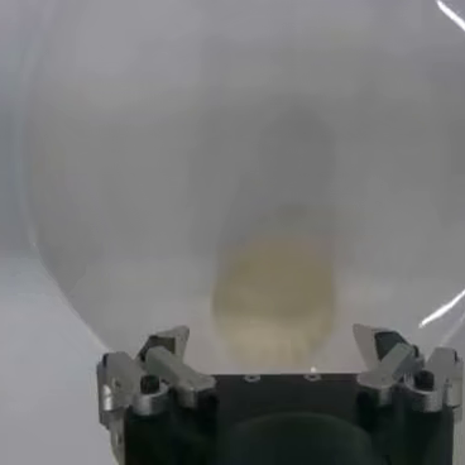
(1) For a two-finger grasp, how wide is the baozi (mm)? Return JSON.
Solution: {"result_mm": 82}
